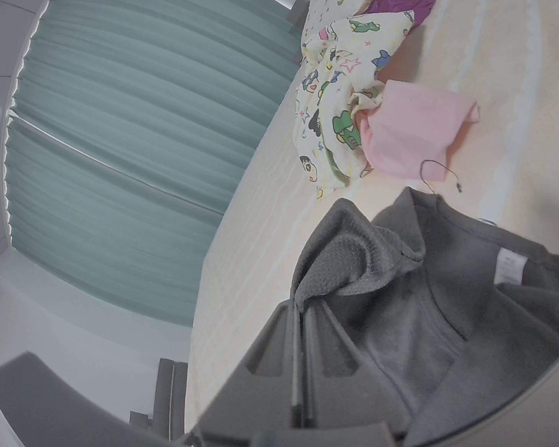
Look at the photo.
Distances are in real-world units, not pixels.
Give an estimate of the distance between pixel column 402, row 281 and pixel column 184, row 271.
203.2 centimetres.
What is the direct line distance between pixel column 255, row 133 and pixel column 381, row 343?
147.1 centimetres.
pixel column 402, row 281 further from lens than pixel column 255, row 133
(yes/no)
No.
